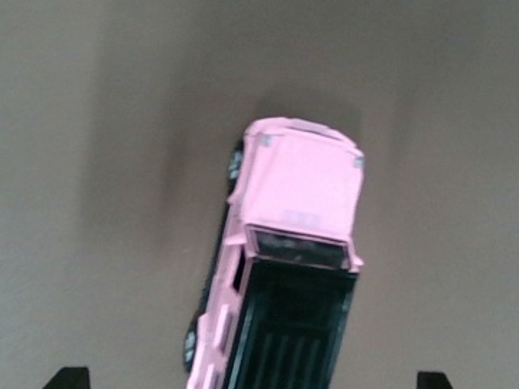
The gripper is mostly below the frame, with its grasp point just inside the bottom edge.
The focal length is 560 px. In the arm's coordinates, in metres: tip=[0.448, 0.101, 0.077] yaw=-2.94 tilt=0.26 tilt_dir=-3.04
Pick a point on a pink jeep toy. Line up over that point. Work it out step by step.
Pink jeep toy: pixel (280, 293)
Going straight down, the gripper lands at: (237, 333)
Offset right in the image ≈ 0.015 m
Offset up in the image ≈ 0.013 m
Image right, in the arm's axes = (cos(yaw), sin(yaw)) = (cos(-2.94), sin(-2.94)) = (-0.980, -0.200)
Image up, in the arm's axes = (-sin(yaw), cos(yaw)) = (0.200, -0.980)
Move = offset right × image right + offset up × image up = 0.015 × (-0.980, -0.200) + 0.013 × (0.200, -0.980) = (-0.012, -0.016) m
Target = tip + move = (0.448, 0.101) + (-0.012, -0.016) = (0.436, 0.085) m
Distance to move = √((-0.012)² + (-0.016)²) = 0.02000 m
Lined up already (within 0.02 m)? 0.02000 ≥ 0.02, so no
